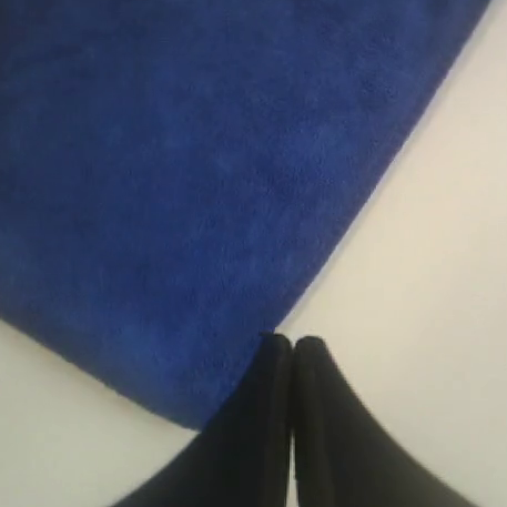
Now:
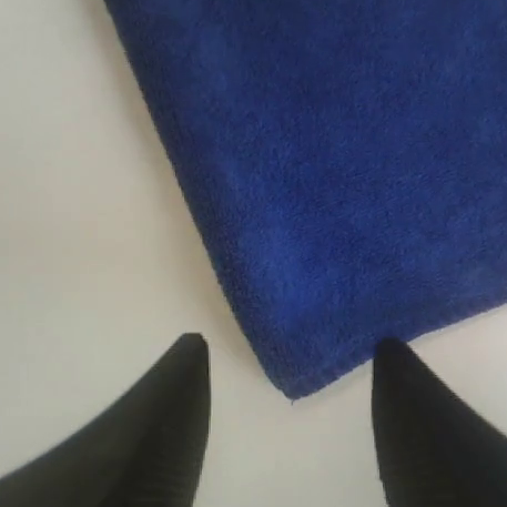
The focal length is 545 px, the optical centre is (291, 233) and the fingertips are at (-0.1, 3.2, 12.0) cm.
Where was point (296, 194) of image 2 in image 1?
[126, 297]
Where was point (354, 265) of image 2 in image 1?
[202, 313]
